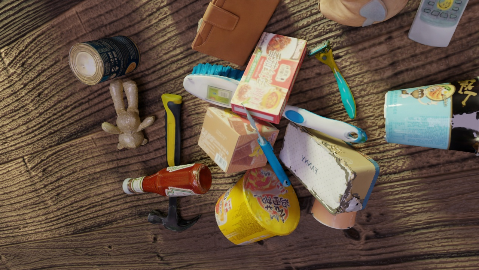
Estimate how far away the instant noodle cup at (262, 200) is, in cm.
64.7
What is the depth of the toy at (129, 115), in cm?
69.8
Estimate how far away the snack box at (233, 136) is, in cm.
59.8
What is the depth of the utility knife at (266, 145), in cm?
55.6
